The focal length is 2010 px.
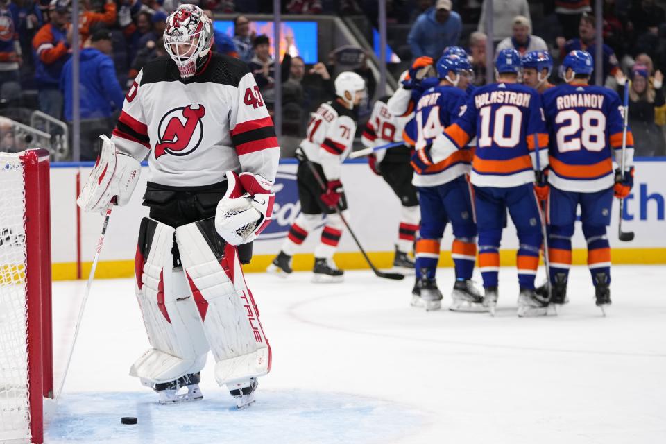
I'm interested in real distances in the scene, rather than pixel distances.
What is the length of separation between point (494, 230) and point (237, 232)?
4.41 m

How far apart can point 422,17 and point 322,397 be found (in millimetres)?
9878

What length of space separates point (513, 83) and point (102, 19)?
5276mm

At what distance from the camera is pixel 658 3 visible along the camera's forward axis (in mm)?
17297

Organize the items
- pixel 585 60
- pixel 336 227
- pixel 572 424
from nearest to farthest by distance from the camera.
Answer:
pixel 572 424
pixel 585 60
pixel 336 227

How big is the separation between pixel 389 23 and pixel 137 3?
1987 millimetres

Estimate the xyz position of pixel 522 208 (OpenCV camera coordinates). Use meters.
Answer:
(0.97, -0.07, 10.31)

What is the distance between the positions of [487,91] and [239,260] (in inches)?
159

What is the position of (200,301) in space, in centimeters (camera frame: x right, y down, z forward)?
(-41, 25, 627)

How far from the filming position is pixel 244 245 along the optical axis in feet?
21.7

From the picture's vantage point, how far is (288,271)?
1413cm

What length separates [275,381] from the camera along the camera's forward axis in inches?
288

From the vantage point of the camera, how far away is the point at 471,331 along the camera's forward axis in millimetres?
9617

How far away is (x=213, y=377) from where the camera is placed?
7.59 metres

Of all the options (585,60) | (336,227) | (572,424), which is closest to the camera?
(572,424)

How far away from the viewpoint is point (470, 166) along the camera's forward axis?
432 inches

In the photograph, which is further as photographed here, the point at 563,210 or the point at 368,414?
the point at 563,210

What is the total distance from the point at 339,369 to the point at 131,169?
4.97ft

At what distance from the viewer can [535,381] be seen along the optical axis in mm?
7234

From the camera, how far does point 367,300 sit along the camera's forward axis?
12.2m

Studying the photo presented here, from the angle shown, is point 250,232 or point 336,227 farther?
point 336,227

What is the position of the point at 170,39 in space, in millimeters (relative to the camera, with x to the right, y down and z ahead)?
(-505, -568, 6230)
